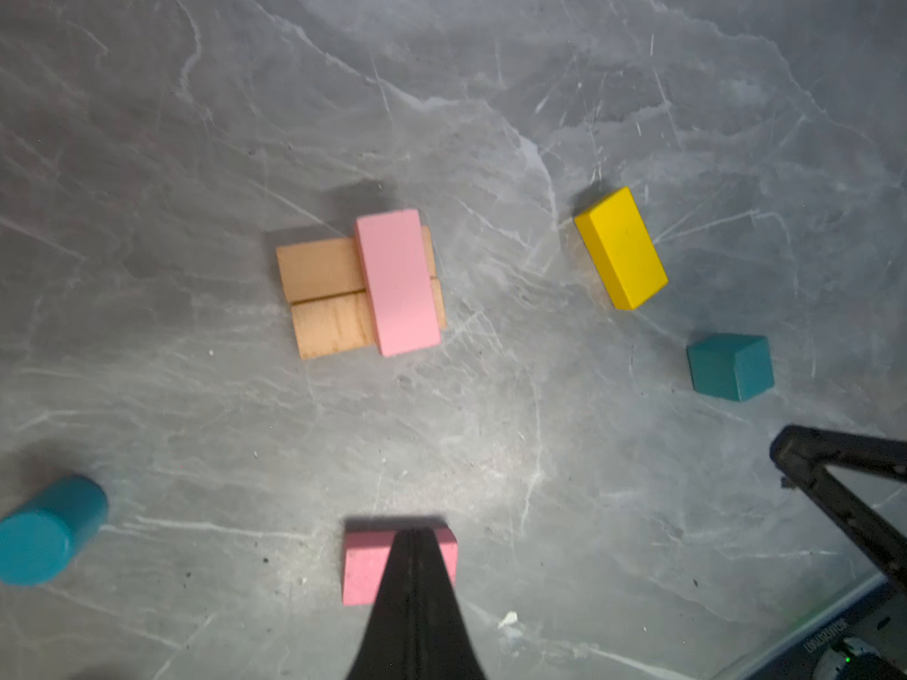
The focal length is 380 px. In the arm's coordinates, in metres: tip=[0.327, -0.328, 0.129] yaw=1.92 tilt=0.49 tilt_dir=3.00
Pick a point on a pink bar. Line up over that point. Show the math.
Pink bar: pixel (396, 281)
Going straight down, the gripper lands at: (359, 426)
Error right in the picture ≈ 0.014 m
Error up in the picture ≈ 0.070 m
Picture right, in the arm's axes = (cos(yaw), sin(yaw)) = (cos(1.92), sin(1.92)) = (-0.342, 0.940)
Picture up, in the arm's axes = (-sin(yaw), cos(yaw)) = (-0.940, -0.342)
Move = error right × picture right + error up × picture up = 0.014 × (-0.342, 0.940) + 0.070 × (-0.940, -0.342) = (-0.071, -0.011) m
Target = tip + move = (0.327, -0.328) + (-0.071, -0.011) = (0.256, -0.339) m
Distance to move = √((-0.071)² + (-0.011)²) = 0.072 m
Already lined up (within 0.02 m)? 0.072 ≥ 0.02, so no
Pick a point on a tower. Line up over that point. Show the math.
Tower: pixel (362, 281)
Going straight down, the gripper lands at: (359, 426)
Error right in the picture ≈ -0.001 m
Error up in the picture ≈ 0.072 m
Picture right, in the arm's axes = (cos(yaw), sin(yaw)) = (cos(1.92), sin(1.92)) = (-0.342, 0.940)
Picture up, in the arm's axes = (-sin(yaw), cos(yaw)) = (-0.940, -0.342)
Move = error right × picture right + error up × picture up = -0.001 × (-0.342, 0.940) + 0.072 × (-0.940, -0.342) = (-0.067, -0.026) m
Target = tip + move = (0.327, -0.328) + (-0.067, -0.026) = (0.260, -0.354) m
Distance to move = √((-0.067)² + (-0.026)²) = 0.072 m
Already lined up (within 0.02 m)? 0.072 ≥ 0.02, so no
